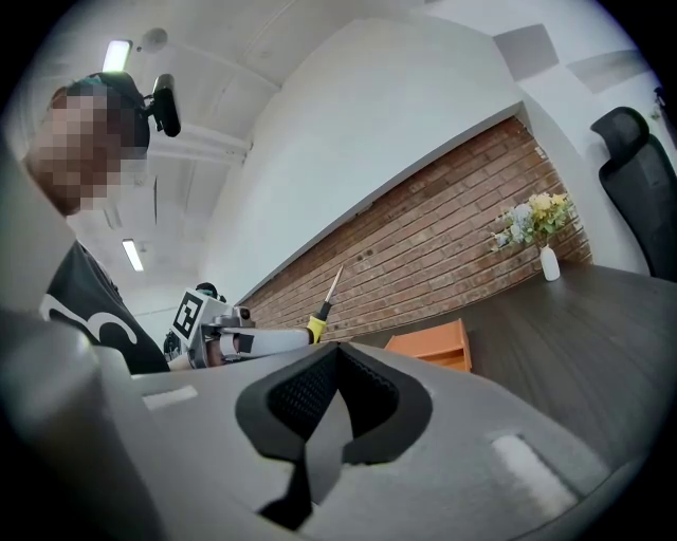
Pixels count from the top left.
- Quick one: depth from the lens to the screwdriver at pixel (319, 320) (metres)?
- 0.168 metres
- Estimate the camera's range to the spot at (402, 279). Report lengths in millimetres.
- 778 millimetres
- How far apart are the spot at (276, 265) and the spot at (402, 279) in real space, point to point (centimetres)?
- 89.6 centimetres
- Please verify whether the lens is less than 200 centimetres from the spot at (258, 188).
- yes
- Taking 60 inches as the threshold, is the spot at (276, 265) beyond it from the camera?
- no
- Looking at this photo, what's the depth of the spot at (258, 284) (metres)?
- 1.426 metres
